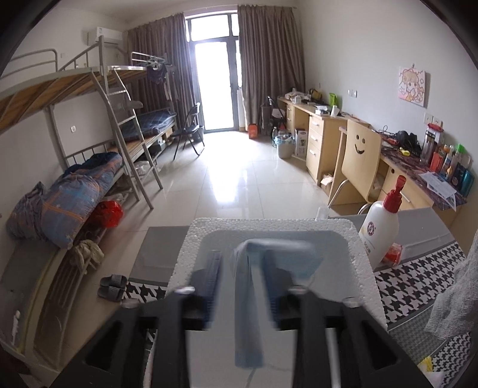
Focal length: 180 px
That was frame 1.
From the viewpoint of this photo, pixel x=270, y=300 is 0.08 m away.
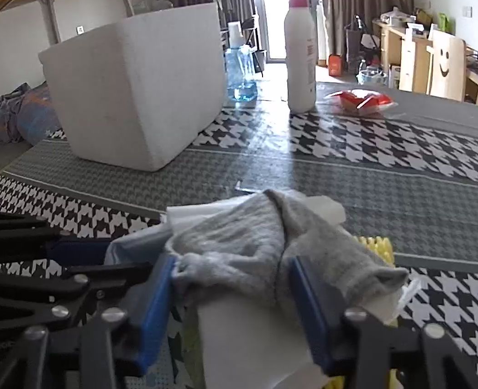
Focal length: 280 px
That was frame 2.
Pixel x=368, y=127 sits 0.32 m from the camera.
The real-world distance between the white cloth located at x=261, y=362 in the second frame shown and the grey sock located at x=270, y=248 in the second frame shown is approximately 0.05 m.
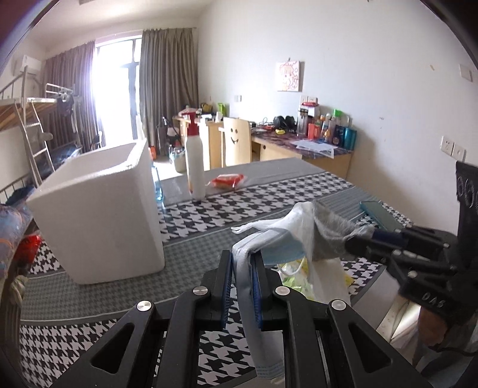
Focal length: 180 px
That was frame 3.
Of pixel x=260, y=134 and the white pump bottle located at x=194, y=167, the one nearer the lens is the white pump bottle located at x=194, y=167.
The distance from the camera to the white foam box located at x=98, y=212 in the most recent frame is 0.16 m.
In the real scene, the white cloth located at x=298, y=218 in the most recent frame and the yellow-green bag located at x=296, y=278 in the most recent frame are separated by 0.11 m, point to point.
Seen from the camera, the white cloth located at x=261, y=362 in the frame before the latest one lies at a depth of 0.09 m.
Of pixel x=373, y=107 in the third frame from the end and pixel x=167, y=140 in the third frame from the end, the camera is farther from pixel x=167, y=140 in the third frame from the end.
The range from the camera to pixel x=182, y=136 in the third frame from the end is 2.93 m.
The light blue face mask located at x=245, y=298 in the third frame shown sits 0.10 m from the camera.
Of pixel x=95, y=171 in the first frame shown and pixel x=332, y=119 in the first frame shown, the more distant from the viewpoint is pixel x=332, y=119 in the first frame shown.
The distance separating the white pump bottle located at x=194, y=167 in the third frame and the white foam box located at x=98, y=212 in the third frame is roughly 0.24 m.
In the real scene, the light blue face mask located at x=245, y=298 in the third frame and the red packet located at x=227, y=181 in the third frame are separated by 0.38 m, point to point.
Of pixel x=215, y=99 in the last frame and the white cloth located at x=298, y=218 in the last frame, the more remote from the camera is pixel x=215, y=99 in the last frame.
